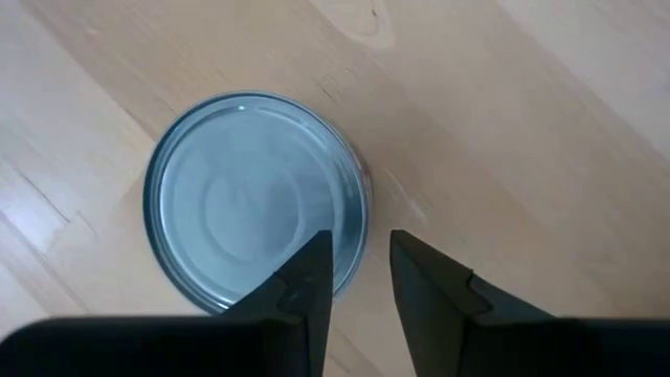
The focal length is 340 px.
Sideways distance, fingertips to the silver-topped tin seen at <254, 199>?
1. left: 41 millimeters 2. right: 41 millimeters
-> 1.
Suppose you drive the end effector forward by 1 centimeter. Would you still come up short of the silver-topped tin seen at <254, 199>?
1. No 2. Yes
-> 2.
